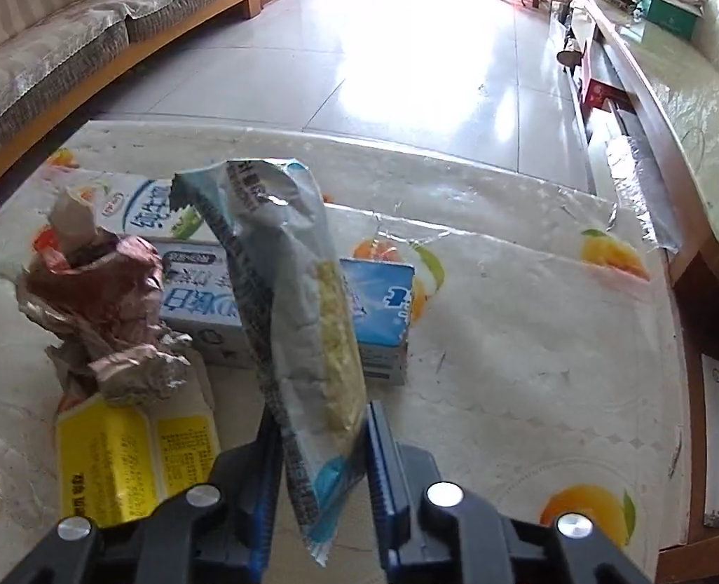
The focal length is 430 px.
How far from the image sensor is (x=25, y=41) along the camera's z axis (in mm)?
926

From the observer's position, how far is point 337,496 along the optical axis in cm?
9.1

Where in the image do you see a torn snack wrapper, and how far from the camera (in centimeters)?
(289,315), 9.2 centimeters

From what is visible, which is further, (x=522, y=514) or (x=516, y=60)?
(x=516, y=60)

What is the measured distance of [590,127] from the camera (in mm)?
973

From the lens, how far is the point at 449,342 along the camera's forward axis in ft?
0.712

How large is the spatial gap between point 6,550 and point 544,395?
289mm

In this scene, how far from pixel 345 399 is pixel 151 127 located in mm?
367

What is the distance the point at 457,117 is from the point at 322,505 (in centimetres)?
128.7

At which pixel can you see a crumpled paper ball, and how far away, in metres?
[104,301], 0.147 metres

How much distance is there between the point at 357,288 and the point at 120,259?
0.101 m

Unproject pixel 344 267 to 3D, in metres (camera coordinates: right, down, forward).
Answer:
(-0.007, -0.011, 0.198)

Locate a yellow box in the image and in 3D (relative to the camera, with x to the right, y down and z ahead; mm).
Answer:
(132, 455), at (-83, 60, 134)

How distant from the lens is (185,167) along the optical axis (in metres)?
0.308

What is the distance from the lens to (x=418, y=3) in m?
2.028

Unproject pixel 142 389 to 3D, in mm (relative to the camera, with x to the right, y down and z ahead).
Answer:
(-80, 36, 143)

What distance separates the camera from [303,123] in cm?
115.3

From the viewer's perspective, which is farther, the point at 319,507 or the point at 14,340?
the point at 14,340

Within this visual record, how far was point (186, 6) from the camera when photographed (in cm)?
133.6

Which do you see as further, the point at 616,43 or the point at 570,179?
the point at 570,179
